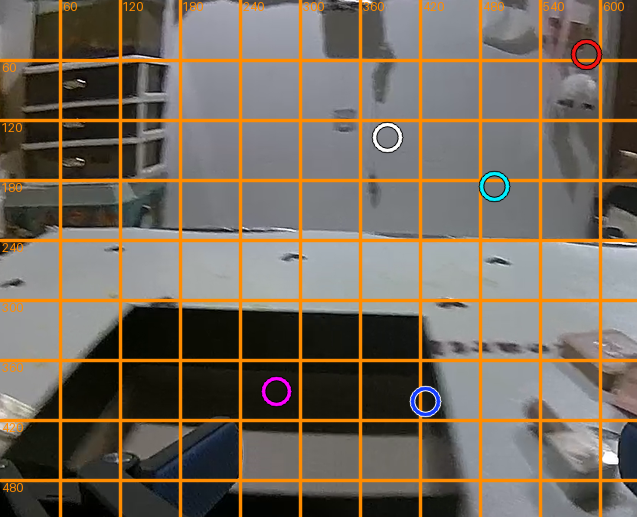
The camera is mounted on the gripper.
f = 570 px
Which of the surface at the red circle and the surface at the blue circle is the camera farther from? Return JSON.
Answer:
{"value": "surface at the red circle"}
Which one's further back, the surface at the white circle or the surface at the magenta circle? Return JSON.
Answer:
{"value": "surface at the white circle"}
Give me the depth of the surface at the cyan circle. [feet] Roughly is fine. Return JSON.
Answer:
{"value_ft": 5}
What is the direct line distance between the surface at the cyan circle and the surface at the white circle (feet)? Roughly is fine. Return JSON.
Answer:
{"value_ft": 1}
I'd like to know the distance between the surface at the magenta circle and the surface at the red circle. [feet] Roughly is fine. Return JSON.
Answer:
{"value_ft": 4}
